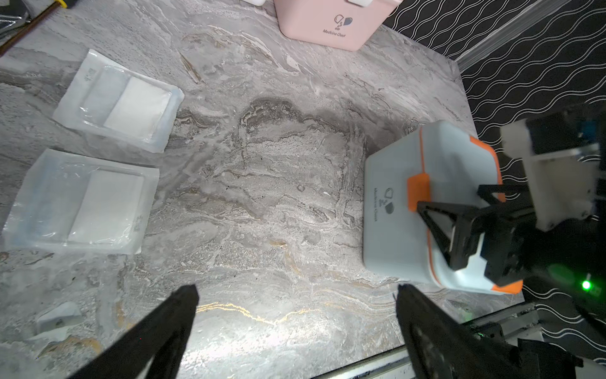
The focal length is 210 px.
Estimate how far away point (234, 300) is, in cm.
27.1
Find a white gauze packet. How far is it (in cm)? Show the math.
Pixel: (118, 104)
Endpoints: (106, 136), (134, 72)
Apparent span = sqrt((134 - 106)**2 + (136 - 72)**2) = 70 px
True span ~ 9.1 cm
Depth = focal length * true span / apparent span = 210 * 9.1 / 70 = 27.3 cm
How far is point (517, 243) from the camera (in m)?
0.197
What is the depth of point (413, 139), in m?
0.320
